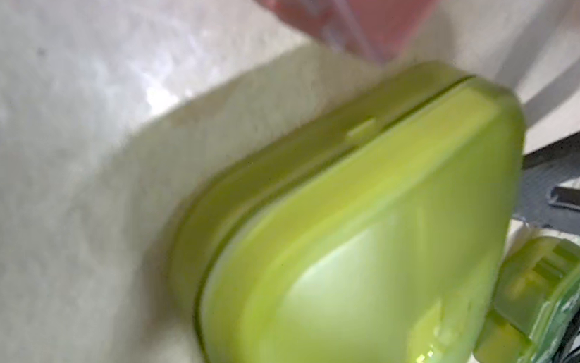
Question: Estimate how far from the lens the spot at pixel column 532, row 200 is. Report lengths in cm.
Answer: 12.9

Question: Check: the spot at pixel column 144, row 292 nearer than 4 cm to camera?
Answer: No

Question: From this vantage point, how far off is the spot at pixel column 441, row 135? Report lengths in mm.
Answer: 75

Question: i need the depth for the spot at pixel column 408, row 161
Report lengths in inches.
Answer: 2.8

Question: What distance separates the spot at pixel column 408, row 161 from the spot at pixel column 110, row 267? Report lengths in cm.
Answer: 4.5

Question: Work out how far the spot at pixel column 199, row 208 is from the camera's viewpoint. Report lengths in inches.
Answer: 2.6

